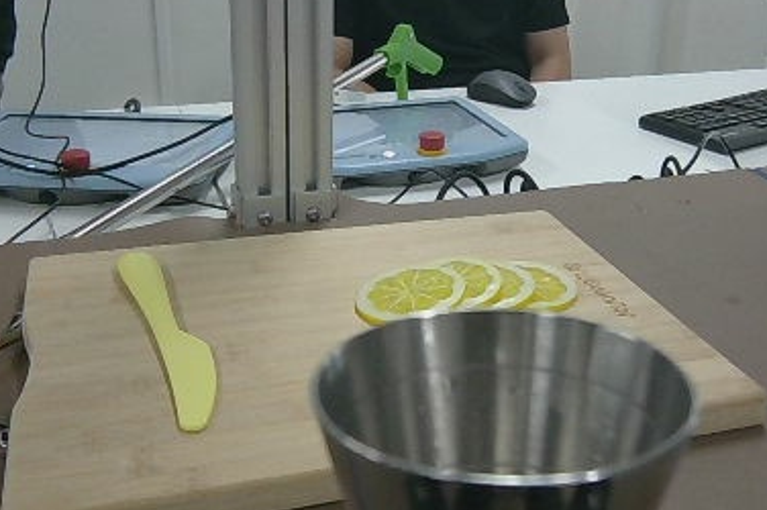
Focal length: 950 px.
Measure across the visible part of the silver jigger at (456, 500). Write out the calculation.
Actual span ≈ 3.6 cm
Opposite edges: (347, 500), (657, 500)
Span in pixels = 657 − 347 = 310 px
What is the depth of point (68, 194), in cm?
92.6
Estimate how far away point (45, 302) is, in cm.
49.3
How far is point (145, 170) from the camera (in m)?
0.950
